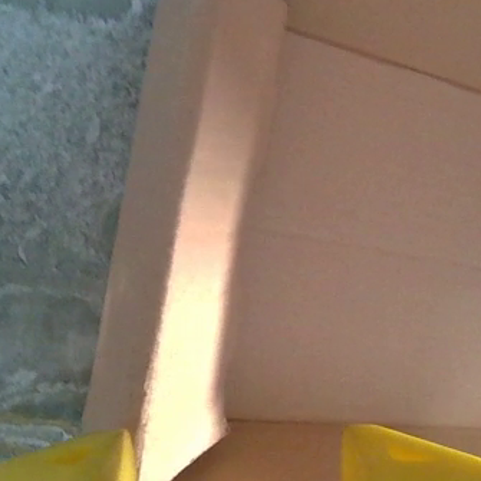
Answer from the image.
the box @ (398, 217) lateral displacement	Right: 4 cm
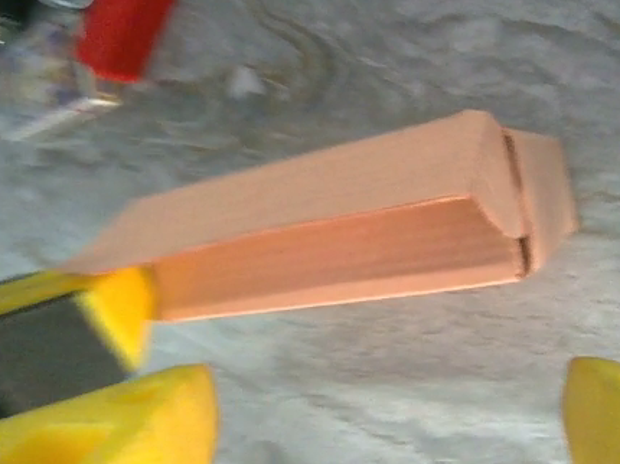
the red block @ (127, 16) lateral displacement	Left: 15 cm
